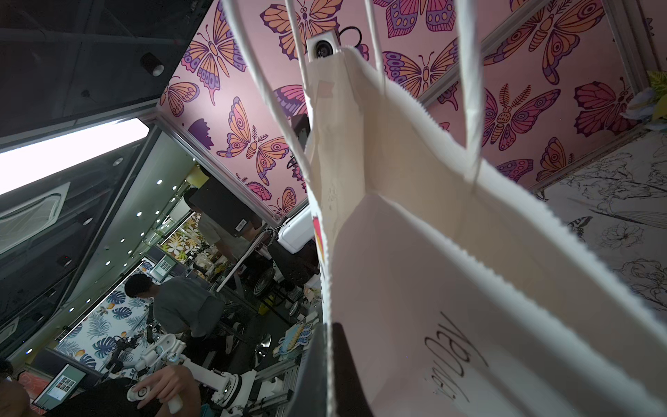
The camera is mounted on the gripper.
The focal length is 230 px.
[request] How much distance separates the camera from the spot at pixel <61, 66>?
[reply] 198.7 centimeters
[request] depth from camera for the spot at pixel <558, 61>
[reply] 56.7 centimeters
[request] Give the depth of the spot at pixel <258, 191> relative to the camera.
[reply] 86.1 centimeters
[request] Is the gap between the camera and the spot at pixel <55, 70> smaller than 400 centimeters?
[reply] yes
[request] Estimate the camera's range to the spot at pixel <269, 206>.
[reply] 88.9 centimeters
